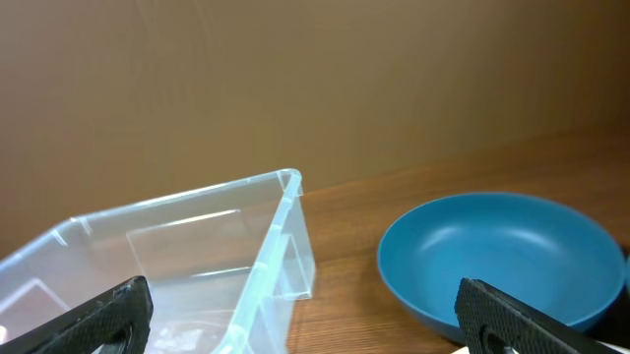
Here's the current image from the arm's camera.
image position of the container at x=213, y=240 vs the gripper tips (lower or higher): Higher.
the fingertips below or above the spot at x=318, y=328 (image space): Above.
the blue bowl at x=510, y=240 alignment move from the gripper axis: Right by 22 centimetres, down by 14 centimetres.
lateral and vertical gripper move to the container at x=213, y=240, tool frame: Left by 14 centimetres, down by 20 centimetres.
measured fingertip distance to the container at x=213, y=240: 38 centimetres.
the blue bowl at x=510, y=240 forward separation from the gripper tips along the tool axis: 23 centimetres.
